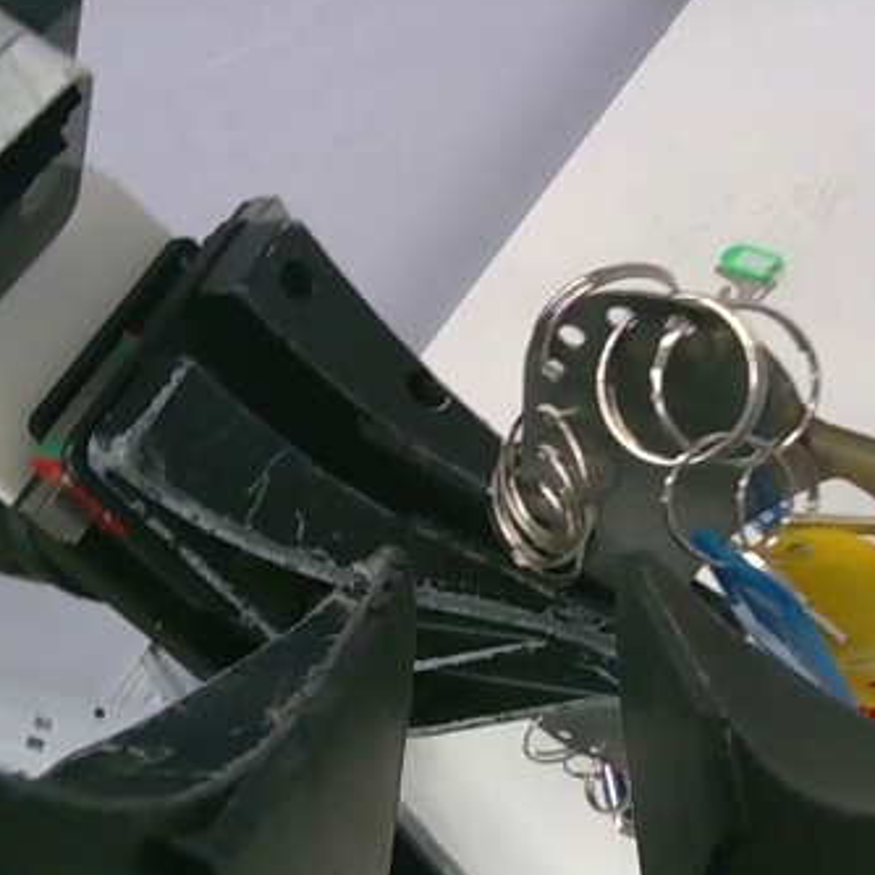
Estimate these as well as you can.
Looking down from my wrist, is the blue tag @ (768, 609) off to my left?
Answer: no
